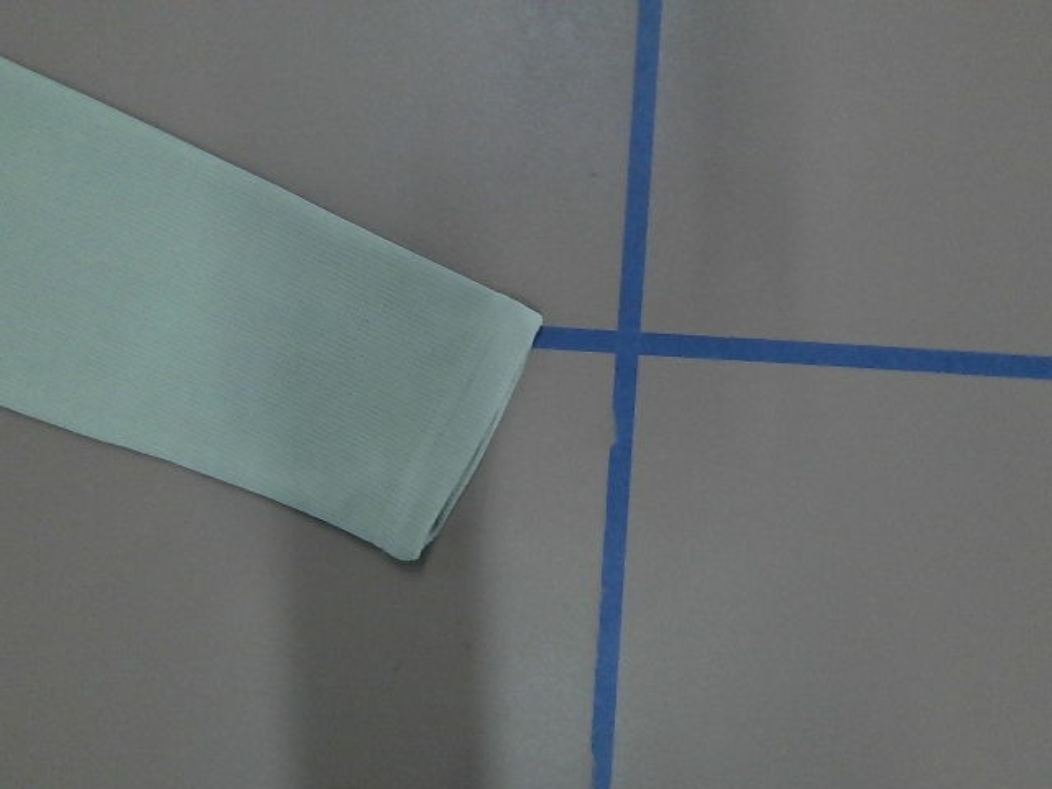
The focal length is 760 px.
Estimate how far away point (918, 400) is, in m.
0.331
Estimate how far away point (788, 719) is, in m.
0.337
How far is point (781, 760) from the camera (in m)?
0.338
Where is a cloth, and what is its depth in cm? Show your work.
Location: (203, 321)
Endpoints: (150, 454), (274, 187)
Size in the image = sqrt((274 - 150)**2 + (454 - 187)**2) = 294 px
Real size ~ 13.3 cm
Distance from the camera = focal length * real size / size in the image = 760 * 13.3 / 294 = 34.4 cm
